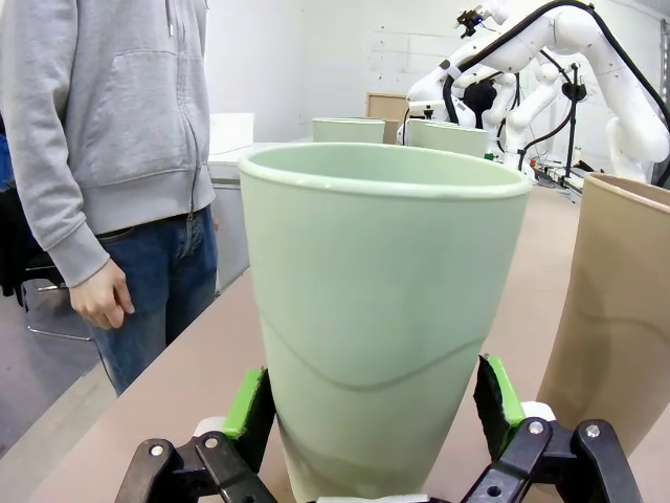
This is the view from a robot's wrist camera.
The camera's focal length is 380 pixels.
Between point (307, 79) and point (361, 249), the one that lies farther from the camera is point (307, 79).
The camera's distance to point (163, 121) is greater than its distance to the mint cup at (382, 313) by 17.5 inches.
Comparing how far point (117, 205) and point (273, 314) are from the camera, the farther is point (117, 205).
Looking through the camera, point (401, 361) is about 3.1 inches away.
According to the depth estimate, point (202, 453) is 3.3 inches from the camera.
